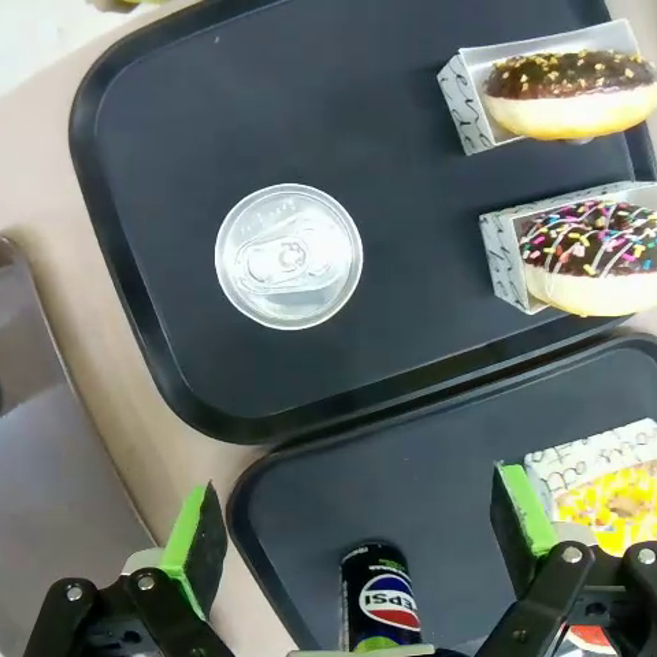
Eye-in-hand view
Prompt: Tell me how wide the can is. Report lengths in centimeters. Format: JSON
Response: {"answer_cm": 8.5}

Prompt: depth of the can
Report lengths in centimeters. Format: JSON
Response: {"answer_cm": 28.3}

